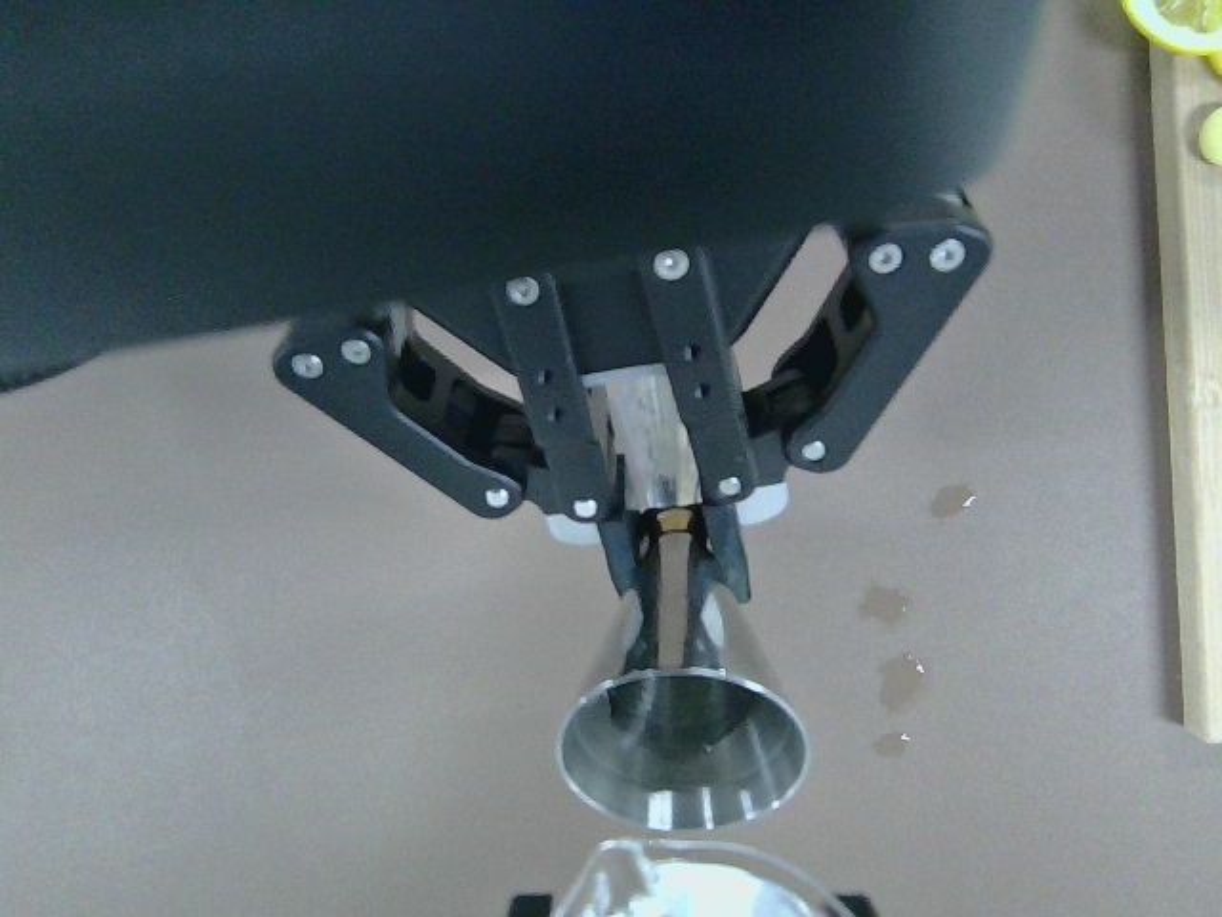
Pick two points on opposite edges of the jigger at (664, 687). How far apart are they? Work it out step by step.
Real size ≈ 4.3 cm
Opposite edges: (557, 742), (755, 642)
Apparent size = √((755 − 557)² + (742 − 642)²) = 222 px
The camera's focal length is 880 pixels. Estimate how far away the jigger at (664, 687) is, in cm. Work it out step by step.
Distance = focal length × real size ÷ apparent size = 880 × 4.3 ÷ 222 = 17.0 cm
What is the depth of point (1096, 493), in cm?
36.4
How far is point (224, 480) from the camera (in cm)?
39.9
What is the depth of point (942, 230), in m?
0.15
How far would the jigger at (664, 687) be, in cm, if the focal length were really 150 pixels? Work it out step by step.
Distance = focal length × real size ÷ apparent size = 150 × 4.3 ÷ 222 = 2.9 cm
